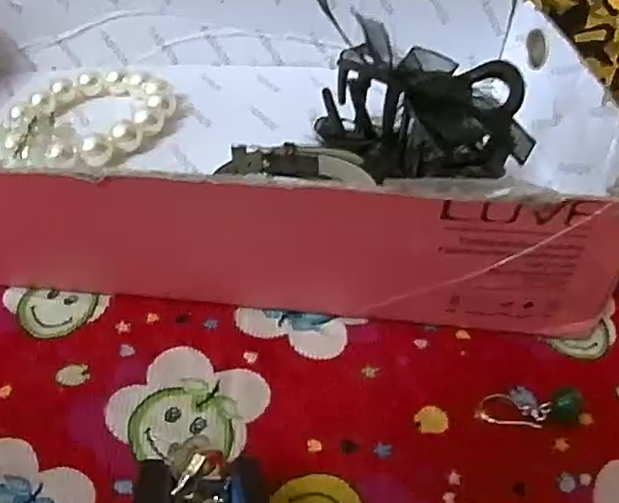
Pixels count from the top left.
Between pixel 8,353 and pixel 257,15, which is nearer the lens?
pixel 8,353
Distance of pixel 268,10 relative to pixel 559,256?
0.187 meters
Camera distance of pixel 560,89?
0.221 meters
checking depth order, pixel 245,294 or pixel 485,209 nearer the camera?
pixel 485,209
